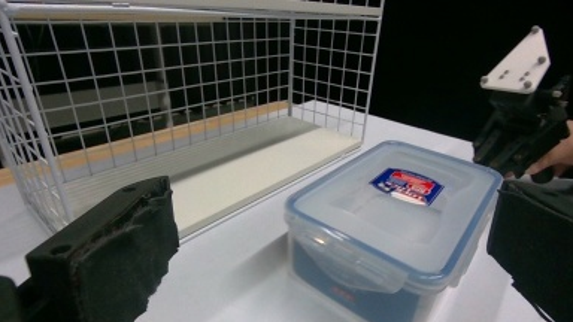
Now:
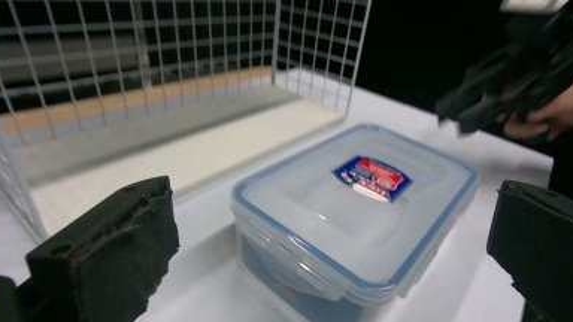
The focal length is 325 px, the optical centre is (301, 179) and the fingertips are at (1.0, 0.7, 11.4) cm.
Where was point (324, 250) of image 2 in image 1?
[378, 248]
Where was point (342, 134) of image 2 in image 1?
[370, 151]
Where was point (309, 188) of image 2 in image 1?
[352, 197]
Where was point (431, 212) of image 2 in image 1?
[466, 212]
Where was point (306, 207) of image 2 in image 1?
[353, 213]
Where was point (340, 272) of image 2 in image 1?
[396, 265]
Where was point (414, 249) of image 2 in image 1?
[458, 243]
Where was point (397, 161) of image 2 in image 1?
[426, 171]
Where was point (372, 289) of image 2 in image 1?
[427, 278]
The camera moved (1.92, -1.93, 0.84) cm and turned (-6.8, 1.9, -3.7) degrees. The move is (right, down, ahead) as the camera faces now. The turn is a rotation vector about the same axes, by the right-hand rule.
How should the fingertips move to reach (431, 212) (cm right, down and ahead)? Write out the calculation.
In image 1: (466, 212)
Lens distortion: small
Corrected for the turn = (466, 212) rotated by (6.8, -1.9, 3.7) degrees = (450, 183)
Shift in y = 183 - 212 = -29 px
Pixels from centre = 183 - 179 = 4 px
Depth = (focal length × move down - pixels from centre × move ahead) / shift = (325 × (-1.93) - 4 × 0.84) / (-29) = (-627.25 - 3.36) / (-29) = -630.61 / (-29) = 21.7 cm
Right of the camera = (x - centre x) × depth / focal length = (431 - 301) × 21.7 / 325 = 8.7 cm
Down from the camera = (y - centre y) × depth / focal length = (212 - 179) × 21.7 / 325 = 2.2 cm
Offset = (right, down, depth) - fingertips = (8.7, 2.2, 21.7) - (1.0, 0.7, 11.4) = (7.7, 1.5, 10.3) cm
Between the fingers? no
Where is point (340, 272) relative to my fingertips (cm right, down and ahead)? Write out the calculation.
In image 1: (396, 265)
Lens distortion: small
Corrected for the turn = (396, 265) rotated by (6.8, -1.9, 3.7) degrees = (378, 230)
Shift in y = 230 - 272 = -42 px
Pixels from centre = 230 - 179 = 51 px
Depth = (focal length × move down - pixels from centre × move ahead) / shift = (325 × (-1.93) - 51 × 0.84) / (-42) = (-627.25 - 42.84) / (-42) = -670.09 / (-42) = 16.0 cm
Right of the camera = (x - centre x) × depth / focal length = (340 - 301) × 16.0 / 325 = 1.9 cm
Down from the camera = (y - centre y) × depth / focal length = (272 - 179) × 16.0 / 325 = 4.6 cm
Offset = (right, down, depth) - fingertips = (1.9, 4.6, 16.0) - (1.0, 0.7, 11.4) = (0.9, 3.9, 4.6) cm
Between the fingers? no
